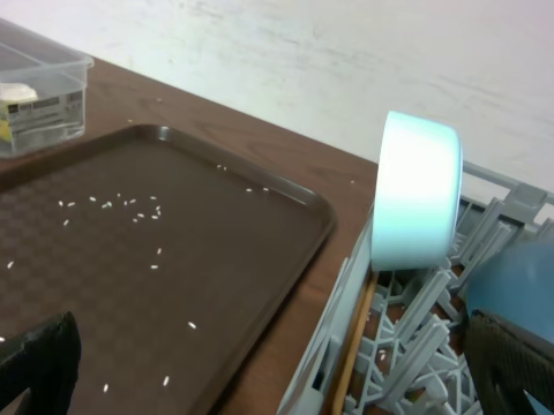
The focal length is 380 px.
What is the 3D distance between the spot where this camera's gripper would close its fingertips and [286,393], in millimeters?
182

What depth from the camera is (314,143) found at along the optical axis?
0.63m

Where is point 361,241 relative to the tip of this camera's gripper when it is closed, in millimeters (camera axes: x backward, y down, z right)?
(-173, -10, 61)

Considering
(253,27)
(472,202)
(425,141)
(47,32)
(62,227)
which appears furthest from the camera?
(47,32)

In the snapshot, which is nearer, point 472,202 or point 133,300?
point 133,300

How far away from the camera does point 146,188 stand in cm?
41.2

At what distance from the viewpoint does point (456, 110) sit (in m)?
0.54

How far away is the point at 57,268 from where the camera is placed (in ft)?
0.98

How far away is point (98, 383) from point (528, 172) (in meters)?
0.58

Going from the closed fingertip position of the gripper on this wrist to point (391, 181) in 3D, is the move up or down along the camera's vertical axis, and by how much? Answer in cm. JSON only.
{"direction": "up", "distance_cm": 5.0}

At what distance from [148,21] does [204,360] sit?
0.62 metres

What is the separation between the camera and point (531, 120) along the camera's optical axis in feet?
1.66

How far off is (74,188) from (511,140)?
0.56m

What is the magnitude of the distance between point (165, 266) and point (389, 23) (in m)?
0.44

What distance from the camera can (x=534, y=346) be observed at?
0.231 feet

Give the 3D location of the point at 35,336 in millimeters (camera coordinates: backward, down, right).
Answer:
(-76, 26, -50)

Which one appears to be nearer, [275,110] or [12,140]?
[12,140]

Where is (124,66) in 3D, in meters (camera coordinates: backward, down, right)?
(-0.722, -0.275, -0.297)

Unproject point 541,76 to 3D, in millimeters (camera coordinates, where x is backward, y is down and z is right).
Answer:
(-481, -169, 342)

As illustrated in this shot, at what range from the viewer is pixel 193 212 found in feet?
1.30

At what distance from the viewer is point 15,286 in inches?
10.87

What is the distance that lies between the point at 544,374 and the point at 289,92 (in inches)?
23.41

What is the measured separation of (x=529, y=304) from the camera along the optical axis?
24.1cm

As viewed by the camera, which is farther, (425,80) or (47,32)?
(47,32)

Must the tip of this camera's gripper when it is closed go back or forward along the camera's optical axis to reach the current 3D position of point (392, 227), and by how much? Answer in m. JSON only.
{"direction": "forward", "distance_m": 0.133}

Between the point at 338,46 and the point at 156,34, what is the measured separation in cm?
33.4

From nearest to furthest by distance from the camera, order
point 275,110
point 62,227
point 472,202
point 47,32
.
1. point 62,227
2. point 472,202
3. point 275,110
4. point 47,32
